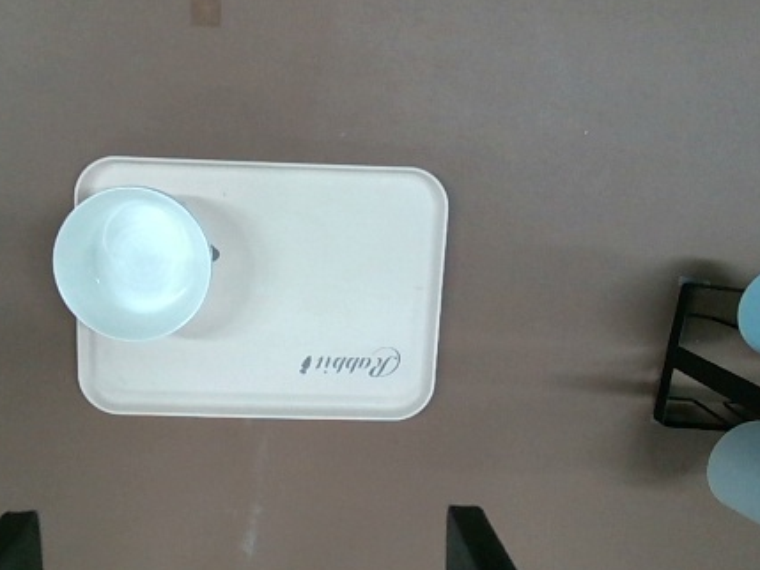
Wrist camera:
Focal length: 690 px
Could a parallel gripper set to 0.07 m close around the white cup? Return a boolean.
false
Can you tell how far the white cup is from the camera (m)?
about 0.558 m
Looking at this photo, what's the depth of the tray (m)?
about 0.578 m
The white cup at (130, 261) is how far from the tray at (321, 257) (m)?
about 0.158 m
